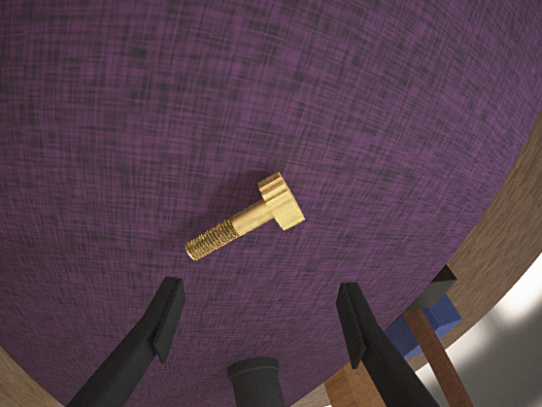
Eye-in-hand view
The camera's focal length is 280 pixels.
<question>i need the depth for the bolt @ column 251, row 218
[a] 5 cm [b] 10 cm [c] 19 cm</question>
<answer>[c] 19 cm</answer>
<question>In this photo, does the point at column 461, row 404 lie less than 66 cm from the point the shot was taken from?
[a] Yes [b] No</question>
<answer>[b] No</answer>
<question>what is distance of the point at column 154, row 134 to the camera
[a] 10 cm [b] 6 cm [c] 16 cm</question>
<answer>[c] 16 cm</answer>
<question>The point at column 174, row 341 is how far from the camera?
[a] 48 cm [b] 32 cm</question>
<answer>[b] 32 cm</answer>
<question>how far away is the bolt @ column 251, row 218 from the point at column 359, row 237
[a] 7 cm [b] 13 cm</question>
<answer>[b] 13 cm</answer>
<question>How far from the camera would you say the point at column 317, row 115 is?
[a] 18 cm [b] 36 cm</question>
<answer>[a] 18 cm</answer>
